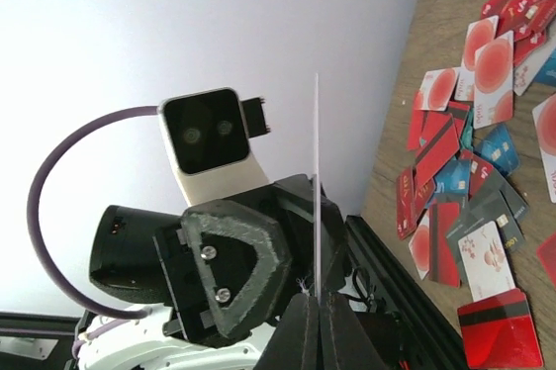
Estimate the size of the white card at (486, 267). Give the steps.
True span ≈ 5.9 cm
Edge pixels: (474, 230), (495, 293)
Apparent span = √((495 - 474)² + (293 - 230)²) = 66 px
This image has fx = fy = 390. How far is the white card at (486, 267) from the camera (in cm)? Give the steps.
Distance = focal length × true span / apparent span = 390 × 5.9 / 66 = 34.9 cm
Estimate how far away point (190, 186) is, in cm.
21.4
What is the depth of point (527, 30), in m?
0.342
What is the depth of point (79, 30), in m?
0.561
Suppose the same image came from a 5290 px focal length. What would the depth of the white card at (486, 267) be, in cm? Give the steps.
Distance = focal length × true span / apparent span = 5290 × 5.9 / 66 = 472.9 cm
